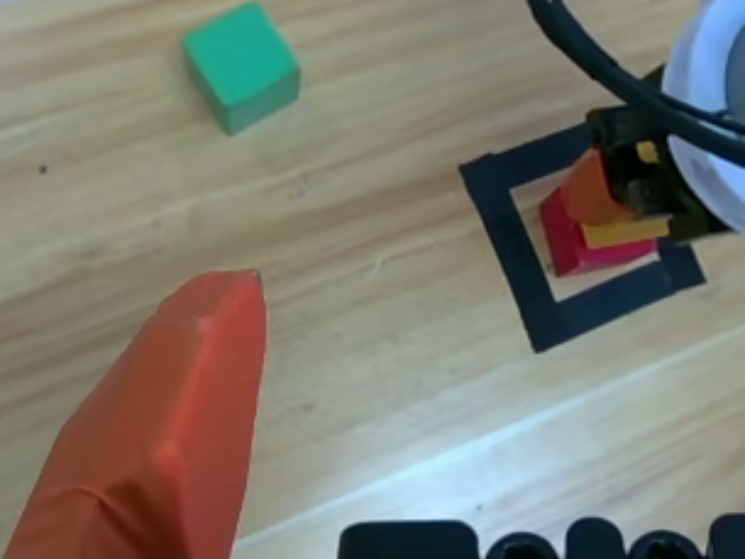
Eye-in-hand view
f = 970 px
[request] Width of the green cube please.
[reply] 1.7 in.
